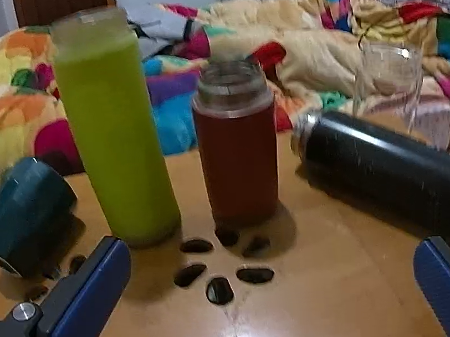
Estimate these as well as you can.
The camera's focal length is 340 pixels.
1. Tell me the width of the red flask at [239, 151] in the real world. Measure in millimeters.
I'd put it at 56 millimeters.
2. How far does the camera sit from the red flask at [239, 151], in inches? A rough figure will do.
About 9 inches from the camera.
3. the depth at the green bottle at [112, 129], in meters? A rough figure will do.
About 0.20 meters.
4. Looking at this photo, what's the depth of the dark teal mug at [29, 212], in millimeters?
It's about 217 millimeters away.
